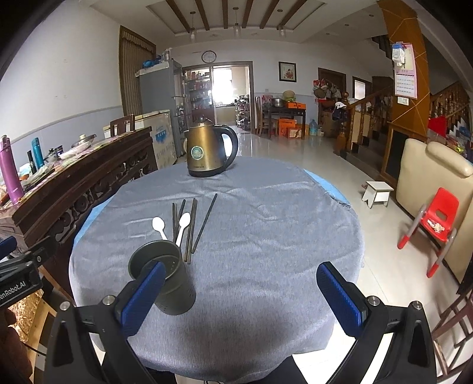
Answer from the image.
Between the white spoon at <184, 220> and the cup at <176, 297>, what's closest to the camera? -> Looks like the cup.
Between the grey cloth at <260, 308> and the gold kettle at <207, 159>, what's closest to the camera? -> Looks like the grey cloth.
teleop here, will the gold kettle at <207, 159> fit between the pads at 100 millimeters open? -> No.
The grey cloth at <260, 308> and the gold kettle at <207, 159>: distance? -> Best guess: 54.0 centimeters.
